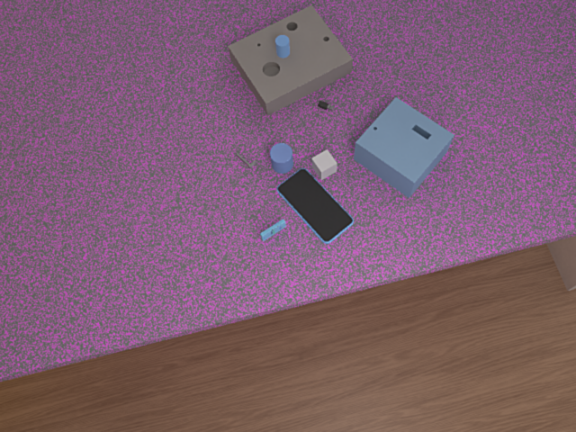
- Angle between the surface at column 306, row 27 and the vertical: 90°
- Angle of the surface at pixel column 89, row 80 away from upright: 90°
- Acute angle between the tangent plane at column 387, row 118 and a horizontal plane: 0°
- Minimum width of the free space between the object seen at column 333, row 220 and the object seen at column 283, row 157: 1.2cm
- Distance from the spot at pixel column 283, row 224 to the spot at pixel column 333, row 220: 9.8cm
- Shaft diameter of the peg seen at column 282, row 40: 2.8cm
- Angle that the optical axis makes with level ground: 68°
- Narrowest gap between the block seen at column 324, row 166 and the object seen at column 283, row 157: 3.7cm
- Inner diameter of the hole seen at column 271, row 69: 3.7cm
